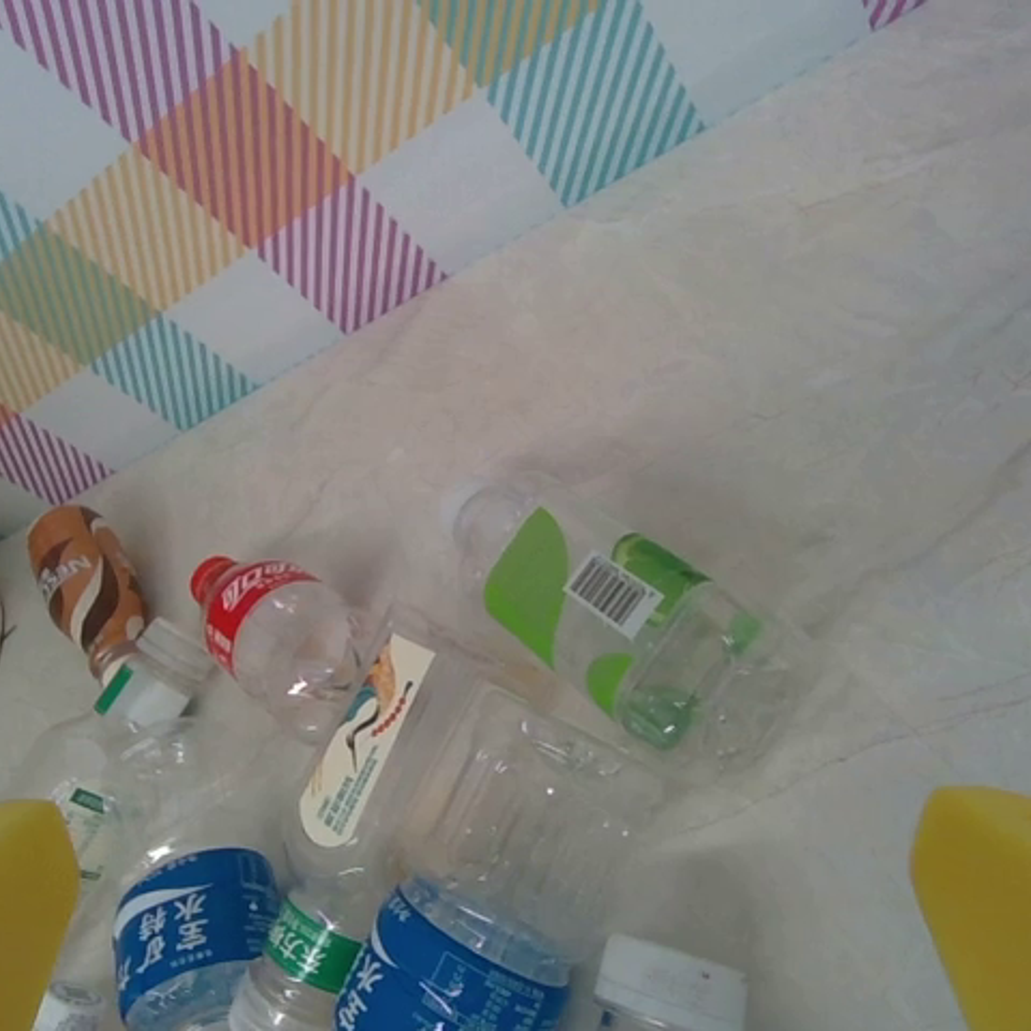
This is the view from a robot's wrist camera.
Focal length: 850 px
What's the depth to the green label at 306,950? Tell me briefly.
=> 29 cm or so.
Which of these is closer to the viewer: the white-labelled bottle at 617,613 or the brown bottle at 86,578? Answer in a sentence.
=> The white-labelled bottle is closest.
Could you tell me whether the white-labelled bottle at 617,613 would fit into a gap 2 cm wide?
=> No
